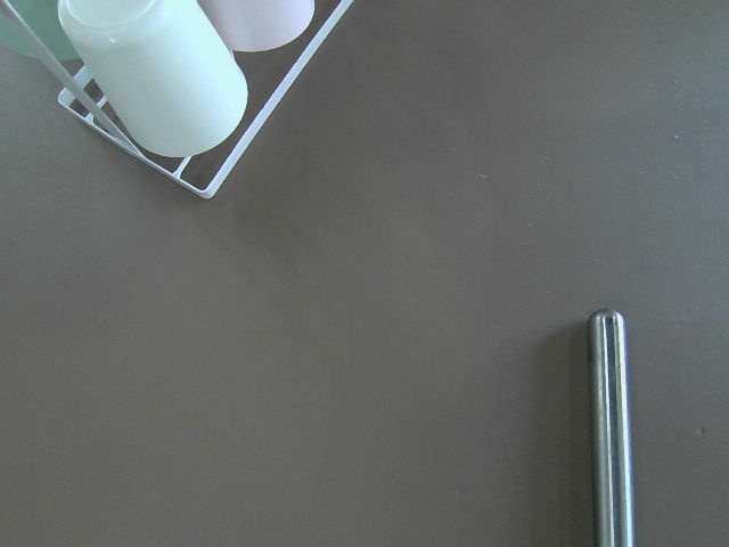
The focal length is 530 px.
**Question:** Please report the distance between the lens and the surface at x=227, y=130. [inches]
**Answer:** 11.9 inches.

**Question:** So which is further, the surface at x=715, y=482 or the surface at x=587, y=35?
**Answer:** The surface at x=587, y=35.

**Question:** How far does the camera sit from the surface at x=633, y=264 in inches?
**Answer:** 15.4 inches.

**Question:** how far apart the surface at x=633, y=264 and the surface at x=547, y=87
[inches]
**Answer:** 6.0 inches.

